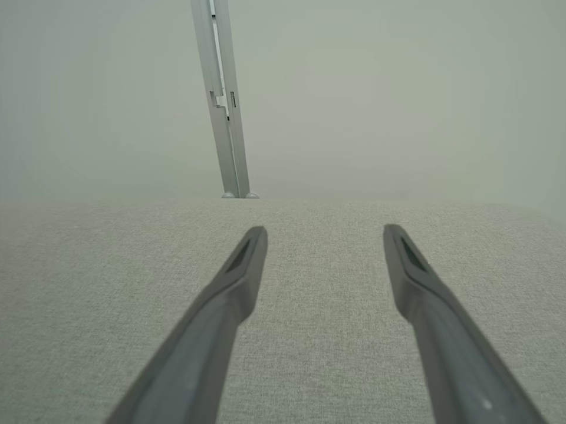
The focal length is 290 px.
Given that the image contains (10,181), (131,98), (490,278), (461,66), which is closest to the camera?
(490,278)

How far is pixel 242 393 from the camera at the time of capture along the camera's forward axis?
205 mm

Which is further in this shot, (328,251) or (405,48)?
(405,48)

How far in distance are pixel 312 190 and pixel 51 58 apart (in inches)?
27.84

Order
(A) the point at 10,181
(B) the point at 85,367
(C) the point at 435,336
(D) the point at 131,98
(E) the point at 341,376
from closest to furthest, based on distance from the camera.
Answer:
1. (C) the point at 435,336
2. (E) the point at 341,376
3. (B) the point at 85,367
4. (D) the point at 131,98
5. (A) the point at 10,181

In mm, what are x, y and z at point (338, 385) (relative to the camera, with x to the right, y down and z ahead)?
(39, 124, 203)

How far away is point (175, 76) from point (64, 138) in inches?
14.87

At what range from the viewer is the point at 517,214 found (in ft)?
1.36

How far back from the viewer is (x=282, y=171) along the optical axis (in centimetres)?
77.6

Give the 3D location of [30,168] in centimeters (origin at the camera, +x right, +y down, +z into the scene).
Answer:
(-72.8, -12.5, 88.7)

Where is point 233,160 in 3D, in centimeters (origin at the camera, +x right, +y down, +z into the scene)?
(-13.1, -13.5, 78.4)

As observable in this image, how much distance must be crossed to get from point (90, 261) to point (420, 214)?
426 mm

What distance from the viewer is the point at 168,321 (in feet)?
0.86

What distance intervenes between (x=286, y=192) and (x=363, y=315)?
1.886 feet

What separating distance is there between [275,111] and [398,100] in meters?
0.29

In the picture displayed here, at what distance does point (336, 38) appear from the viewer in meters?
0.61

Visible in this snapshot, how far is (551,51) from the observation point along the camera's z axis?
0.55m

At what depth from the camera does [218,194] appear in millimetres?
841

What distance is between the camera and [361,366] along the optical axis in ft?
0.70

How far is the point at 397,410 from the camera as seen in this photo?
18.6cm

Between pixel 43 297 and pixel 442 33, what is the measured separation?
77.8cm

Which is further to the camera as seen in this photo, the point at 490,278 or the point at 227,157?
the point at 227,157

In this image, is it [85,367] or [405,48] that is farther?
[405,48]
